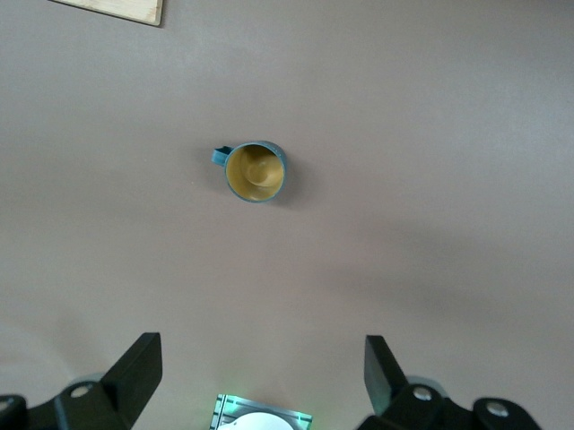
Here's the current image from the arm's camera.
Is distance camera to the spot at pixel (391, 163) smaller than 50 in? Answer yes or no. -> Yes
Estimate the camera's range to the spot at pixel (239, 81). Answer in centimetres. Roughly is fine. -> 53 cm
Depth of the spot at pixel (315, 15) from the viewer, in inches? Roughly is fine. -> 19 in
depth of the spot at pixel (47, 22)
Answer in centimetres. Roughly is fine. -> 52 cm
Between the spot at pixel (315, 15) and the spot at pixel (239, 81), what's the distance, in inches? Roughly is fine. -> 6 in
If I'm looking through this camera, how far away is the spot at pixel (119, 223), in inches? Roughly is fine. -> 24 in
